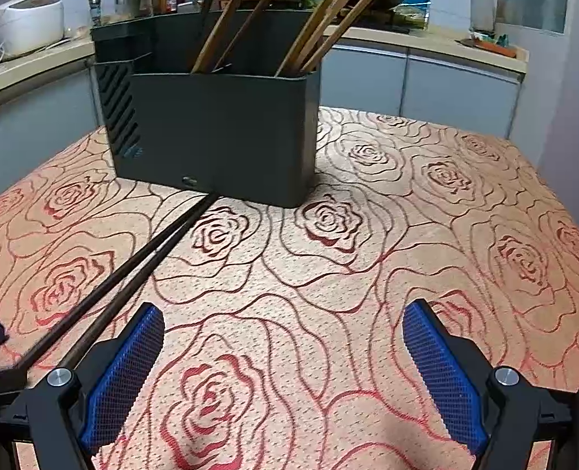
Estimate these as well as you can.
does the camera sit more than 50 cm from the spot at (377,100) Yes
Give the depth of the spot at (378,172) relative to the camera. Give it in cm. About 36.2 cm
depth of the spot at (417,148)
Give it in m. About 0.426 m
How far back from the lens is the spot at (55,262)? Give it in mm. About 233 mm
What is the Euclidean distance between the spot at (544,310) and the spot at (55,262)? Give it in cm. About 38.4 cm
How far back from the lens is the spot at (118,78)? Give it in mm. About 269 mm
